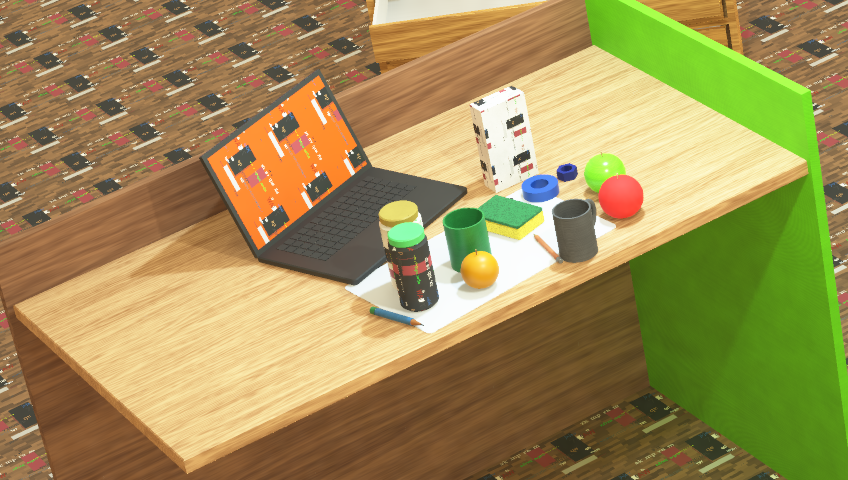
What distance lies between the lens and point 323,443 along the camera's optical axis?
5.79m

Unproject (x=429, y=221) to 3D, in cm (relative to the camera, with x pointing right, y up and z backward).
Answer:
(1.0, 3.2, -529.1)

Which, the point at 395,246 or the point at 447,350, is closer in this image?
the point at 395,246

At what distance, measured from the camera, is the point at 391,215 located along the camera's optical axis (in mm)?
5054

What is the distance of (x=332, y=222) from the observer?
5.34 meters

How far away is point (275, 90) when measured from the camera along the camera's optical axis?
7614 mm

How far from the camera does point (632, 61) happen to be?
5.67 metres

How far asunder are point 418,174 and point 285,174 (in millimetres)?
258

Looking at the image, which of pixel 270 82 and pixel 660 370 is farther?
pixel 270 82

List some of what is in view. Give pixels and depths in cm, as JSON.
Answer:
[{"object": "marker", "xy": [394, 316], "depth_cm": 503.4}, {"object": "jar", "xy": [412, 267], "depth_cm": 500.5}]

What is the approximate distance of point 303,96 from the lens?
5.41 m

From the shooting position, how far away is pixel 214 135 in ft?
24.48

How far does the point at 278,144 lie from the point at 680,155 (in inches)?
27.83

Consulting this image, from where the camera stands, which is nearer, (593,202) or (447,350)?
(593,202)

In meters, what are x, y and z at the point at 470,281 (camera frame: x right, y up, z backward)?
(0.077, -0.069, -5.056)

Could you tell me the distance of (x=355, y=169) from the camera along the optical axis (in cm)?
546.5

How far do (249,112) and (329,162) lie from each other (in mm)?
2133

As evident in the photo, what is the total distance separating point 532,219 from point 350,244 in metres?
0.32
